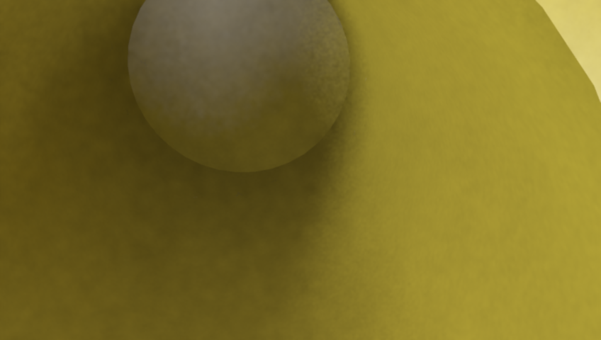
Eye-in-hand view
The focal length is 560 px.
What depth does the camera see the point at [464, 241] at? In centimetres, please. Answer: approx. 6.1 centimetres
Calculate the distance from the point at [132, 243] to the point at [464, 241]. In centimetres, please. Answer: approx. 5.2 centimetres
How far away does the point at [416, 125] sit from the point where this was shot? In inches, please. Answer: approx. 2.9 inches
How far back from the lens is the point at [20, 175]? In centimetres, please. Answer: approx. 7.3 centimetres
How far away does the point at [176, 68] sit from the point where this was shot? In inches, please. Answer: approx. 4.2 inches
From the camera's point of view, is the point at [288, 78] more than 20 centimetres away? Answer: no
